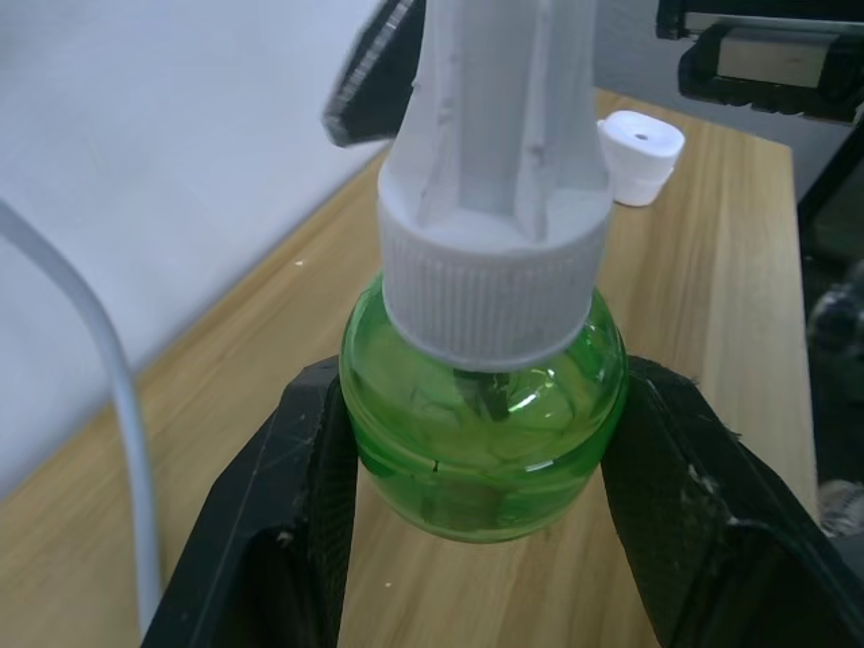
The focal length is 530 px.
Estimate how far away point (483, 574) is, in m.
0.177
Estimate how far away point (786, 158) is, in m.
0.437
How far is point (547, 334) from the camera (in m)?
0.060
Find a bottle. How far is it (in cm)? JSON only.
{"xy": [483, 358], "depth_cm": 6.1}
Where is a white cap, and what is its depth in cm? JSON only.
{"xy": [496, 195], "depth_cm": 5.5}
